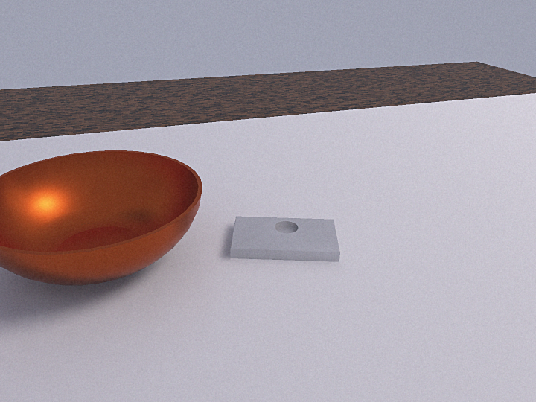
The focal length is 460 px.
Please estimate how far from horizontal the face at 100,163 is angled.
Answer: about 75 degrees
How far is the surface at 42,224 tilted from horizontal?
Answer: about 38 degrees
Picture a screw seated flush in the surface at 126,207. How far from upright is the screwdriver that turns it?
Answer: about 35 degrees
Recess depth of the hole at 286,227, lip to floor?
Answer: about 0.004 metres
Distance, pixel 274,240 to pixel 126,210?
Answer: about 0.131 metres
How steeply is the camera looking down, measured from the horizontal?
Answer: about 28 degrees
